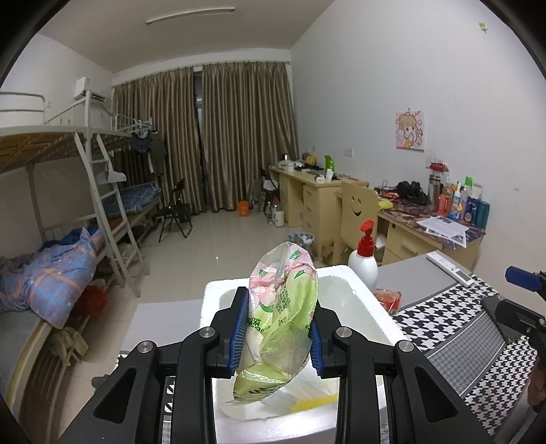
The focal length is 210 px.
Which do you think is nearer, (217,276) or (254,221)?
(217,276)

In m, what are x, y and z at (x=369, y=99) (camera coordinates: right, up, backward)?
(0.885, 1.296, -1.513)

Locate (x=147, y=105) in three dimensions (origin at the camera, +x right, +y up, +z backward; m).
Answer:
(-2.203, 2.294, -2.618)

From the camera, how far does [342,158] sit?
7.356ft

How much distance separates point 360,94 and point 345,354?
2.272 meters

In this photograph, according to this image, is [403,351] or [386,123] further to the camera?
[386,123]

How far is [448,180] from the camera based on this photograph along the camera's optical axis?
0.960 metres

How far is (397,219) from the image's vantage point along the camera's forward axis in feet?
2.892

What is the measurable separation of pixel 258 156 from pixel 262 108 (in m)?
0.904

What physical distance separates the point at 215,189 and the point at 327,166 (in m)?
2.007

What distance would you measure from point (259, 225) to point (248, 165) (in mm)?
1267

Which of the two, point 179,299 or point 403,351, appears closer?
point 403,351

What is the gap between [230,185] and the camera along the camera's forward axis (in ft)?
11.582

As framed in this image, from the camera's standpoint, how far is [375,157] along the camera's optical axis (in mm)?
1674

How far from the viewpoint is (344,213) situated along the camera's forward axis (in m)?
1.345

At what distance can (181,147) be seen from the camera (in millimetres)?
3115

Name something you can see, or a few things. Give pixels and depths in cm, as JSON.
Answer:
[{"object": "box", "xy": [345, 273], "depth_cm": 23.9}]

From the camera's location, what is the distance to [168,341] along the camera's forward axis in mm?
324
